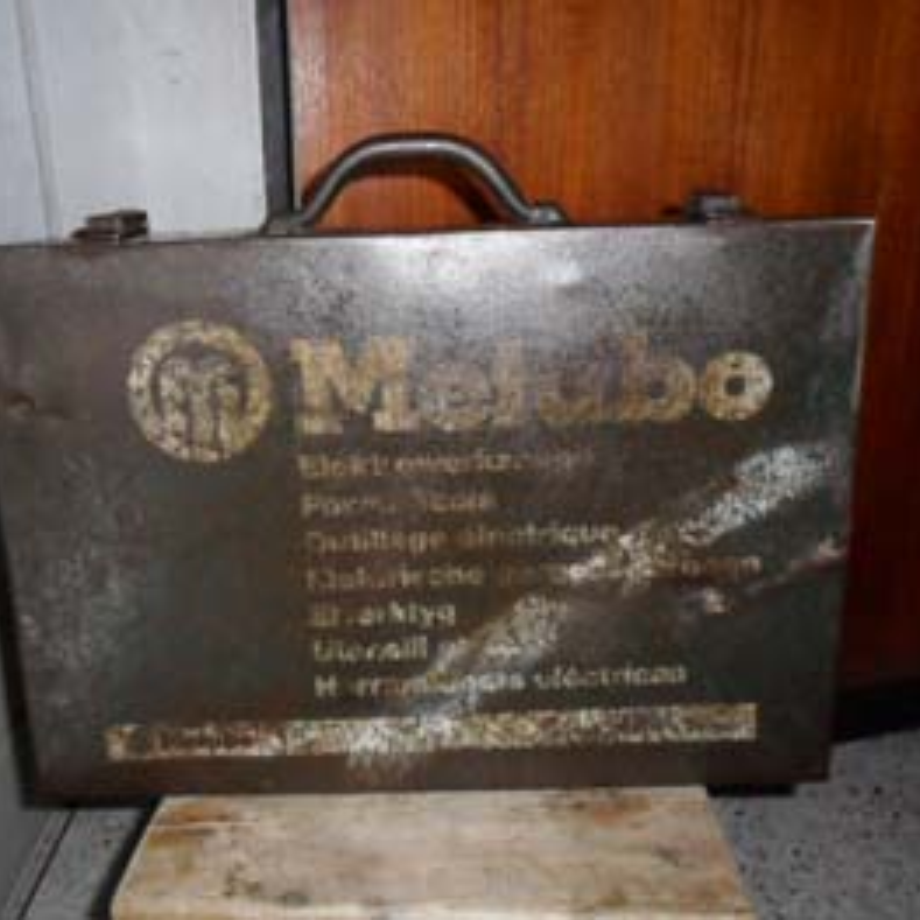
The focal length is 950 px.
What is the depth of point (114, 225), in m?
0.460
